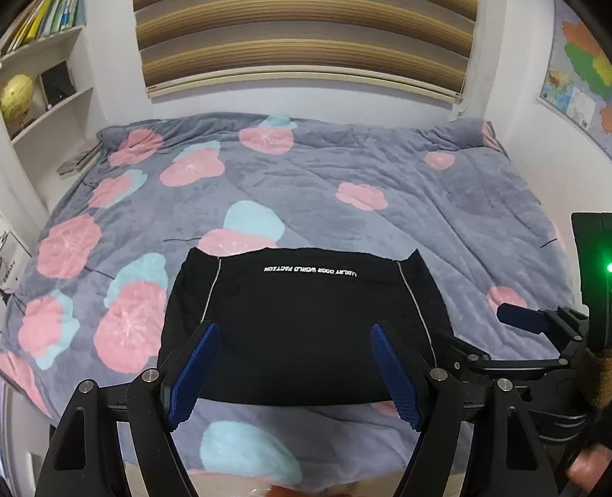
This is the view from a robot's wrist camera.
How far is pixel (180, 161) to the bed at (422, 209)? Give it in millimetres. about 855 millimetres
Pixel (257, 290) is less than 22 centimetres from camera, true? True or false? false
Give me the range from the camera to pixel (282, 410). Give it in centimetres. about 33.4 centimetres
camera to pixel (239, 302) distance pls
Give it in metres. about 0.417 metres
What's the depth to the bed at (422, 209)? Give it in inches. about 27.7 inches
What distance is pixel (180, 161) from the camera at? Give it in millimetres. about 798 millimetres
